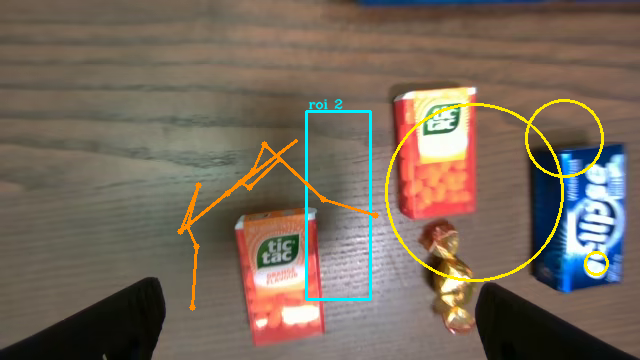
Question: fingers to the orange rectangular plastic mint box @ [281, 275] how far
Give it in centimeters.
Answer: The orange rectangular plastic mint box @ [281, 275] lies roughly 6.4 centimeters from the fingertips.

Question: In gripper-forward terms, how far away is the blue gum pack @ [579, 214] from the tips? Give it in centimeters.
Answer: The forward distance from the fingertips along the gripper's axis to the blue gum pack @ [579, 214] is 8.2 centimeters.

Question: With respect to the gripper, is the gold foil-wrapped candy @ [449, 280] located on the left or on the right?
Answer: In this image, the gold foil-wrapped candy @ [449, 280] sits on the gripper's right.

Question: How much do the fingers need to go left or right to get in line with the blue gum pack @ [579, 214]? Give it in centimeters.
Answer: In the left-right direction, the blue gum pack @ [579, 214] is displaced from the claw by 13.5 centimeters right.

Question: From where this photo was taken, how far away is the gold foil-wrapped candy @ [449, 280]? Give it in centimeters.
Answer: Seen from the camera, the gold foil-wrapped candy @ [449, 280] lies at a depth of 17.2 centimeters.

